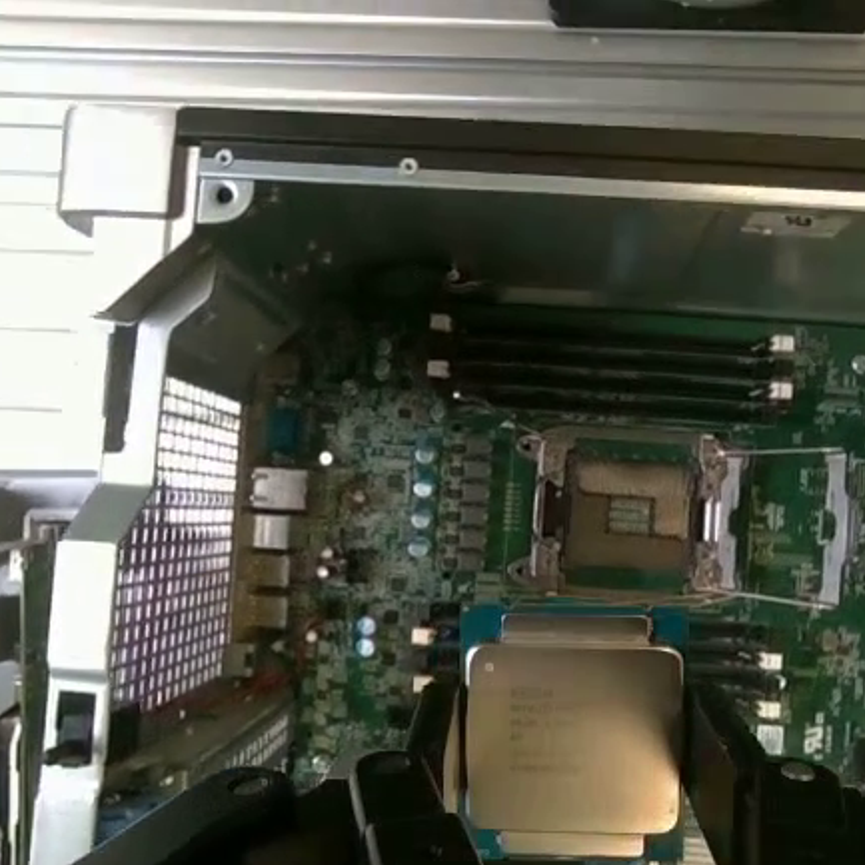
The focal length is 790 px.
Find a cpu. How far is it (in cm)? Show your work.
Position in the image: (576, 732)
Endpoints: (567, 614), (567, 858)
Size in the image = 858 - 614 = 244 px
Physical size ≈ 4.4 cm
Distance from the camera = focal length * physical size / size in the image = 790 * 4.4 / 244 = 14.2 cm
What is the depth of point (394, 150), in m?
0.210
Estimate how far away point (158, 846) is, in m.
0.086
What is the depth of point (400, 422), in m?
0.358
